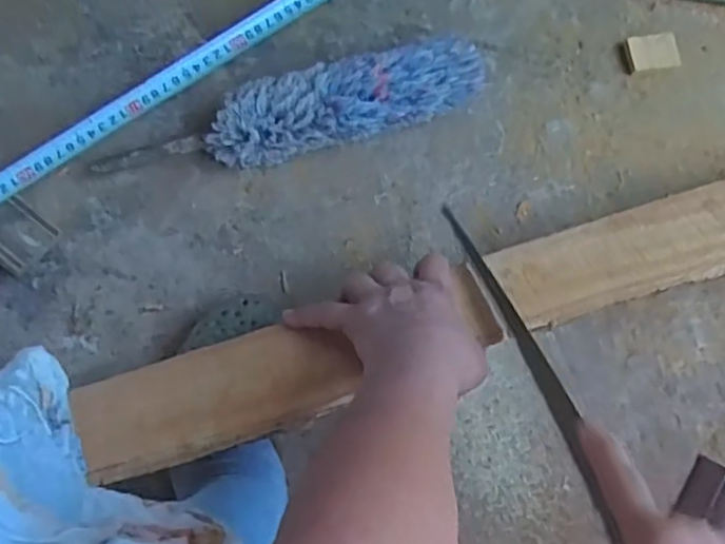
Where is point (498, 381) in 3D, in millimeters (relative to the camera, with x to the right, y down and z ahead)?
(108, 86, 552)

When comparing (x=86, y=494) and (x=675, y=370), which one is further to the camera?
(x=675, y=370)

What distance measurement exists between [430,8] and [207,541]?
50.6cm

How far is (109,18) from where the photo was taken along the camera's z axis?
64.0 cm

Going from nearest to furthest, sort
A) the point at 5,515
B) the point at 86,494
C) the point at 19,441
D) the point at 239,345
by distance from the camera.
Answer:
the point at 5,515 → the point at 19,441 → the point at 86,494 → the point at 239,345

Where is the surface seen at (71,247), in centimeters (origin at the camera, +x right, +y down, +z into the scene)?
(-24.0, -2.0, 57.5)

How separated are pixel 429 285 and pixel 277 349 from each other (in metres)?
0.115

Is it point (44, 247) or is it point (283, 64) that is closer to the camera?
point (44, 247)

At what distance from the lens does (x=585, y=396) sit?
551 mm

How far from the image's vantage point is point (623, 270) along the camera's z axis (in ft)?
1.649

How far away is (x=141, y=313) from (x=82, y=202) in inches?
4.37

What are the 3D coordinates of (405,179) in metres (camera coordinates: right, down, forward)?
(0.037, -0.079, 0.598)

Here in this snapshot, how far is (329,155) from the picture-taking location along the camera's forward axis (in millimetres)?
599

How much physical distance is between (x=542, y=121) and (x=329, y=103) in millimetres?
192

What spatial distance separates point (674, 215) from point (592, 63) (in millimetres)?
177

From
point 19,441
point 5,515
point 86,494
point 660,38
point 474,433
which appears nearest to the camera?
point 5,515

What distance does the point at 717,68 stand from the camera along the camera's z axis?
2.075 ft

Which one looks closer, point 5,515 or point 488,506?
point 5,515

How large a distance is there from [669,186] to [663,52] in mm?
127

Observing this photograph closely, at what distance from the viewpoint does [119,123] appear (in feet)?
1.888

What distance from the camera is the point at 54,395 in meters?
0.295

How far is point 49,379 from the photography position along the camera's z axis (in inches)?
11.62

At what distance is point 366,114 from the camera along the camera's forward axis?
571 millimetres
